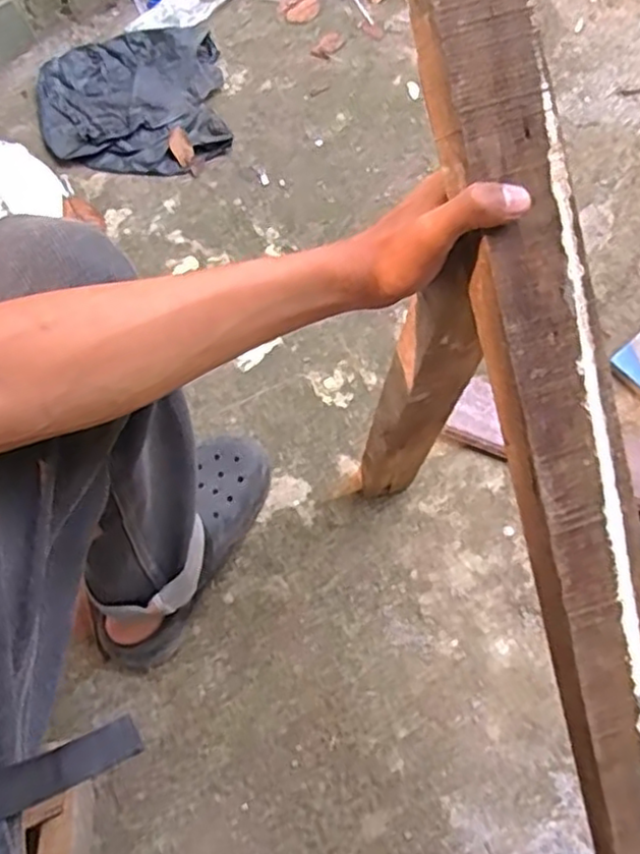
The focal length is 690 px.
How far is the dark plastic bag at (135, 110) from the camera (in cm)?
121.7
